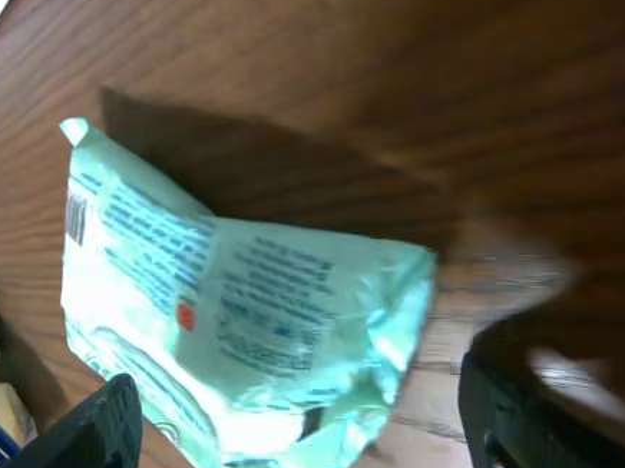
If the small barcode at pixel (x=78, y=218) started tipping sideways toward the packet at pixel (x=247, y=315), which side of the small barcode at pixel (x=78, y=218), left or right as the camera sees it, would need a brace? Right.
On a slide of this picture viewed from its reverse side, which way from the packet at pixel (x=247, y=315) is the small barcode at pixel (x=78, y=218), right or left? Right.
